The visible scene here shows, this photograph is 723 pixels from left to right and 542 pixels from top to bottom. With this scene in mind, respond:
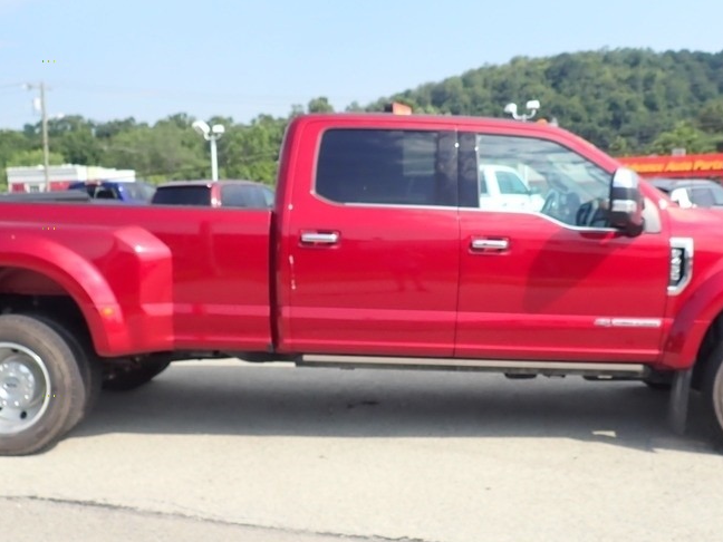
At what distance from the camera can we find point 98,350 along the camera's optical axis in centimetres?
577

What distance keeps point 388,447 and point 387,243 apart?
130cm

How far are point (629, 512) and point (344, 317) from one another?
1977mm

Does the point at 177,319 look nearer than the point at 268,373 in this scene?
Yes

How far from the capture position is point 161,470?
561cm

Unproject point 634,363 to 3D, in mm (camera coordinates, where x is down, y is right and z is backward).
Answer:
(554, 1643, -5702)

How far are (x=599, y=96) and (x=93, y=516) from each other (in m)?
38.0

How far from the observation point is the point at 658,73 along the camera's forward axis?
69.7m

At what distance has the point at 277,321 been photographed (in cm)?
581

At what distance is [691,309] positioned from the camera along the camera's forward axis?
219 inches

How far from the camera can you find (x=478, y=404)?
22.9 ft

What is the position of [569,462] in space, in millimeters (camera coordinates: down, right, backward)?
(1128, 1228, -5601)

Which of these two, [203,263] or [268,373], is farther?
[268,373]

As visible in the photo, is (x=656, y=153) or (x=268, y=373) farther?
(x=656, y=153)

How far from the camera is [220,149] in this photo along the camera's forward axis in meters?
75.1

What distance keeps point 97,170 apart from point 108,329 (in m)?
70.0

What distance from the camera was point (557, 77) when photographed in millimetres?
32335

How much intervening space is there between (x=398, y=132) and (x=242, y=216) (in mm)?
1082

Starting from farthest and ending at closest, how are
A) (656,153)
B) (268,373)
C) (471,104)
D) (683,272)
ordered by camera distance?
(656,153) > (471,104) > (268,373) > (683,272)

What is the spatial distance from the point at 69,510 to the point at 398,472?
5.87ft

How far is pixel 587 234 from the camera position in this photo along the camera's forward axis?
18.2ft

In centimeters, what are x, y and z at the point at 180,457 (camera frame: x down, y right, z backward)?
(114, -110, -584)

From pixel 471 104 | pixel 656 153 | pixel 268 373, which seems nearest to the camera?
pixel 268 373
